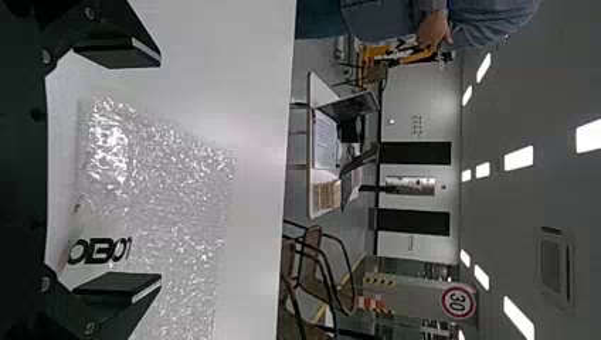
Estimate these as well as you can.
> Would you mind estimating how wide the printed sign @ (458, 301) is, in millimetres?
~430 mm
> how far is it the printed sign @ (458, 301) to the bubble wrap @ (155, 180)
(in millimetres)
~4880 mm
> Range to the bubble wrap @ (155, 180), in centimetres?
~32 cm
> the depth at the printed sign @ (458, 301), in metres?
~4.23 m
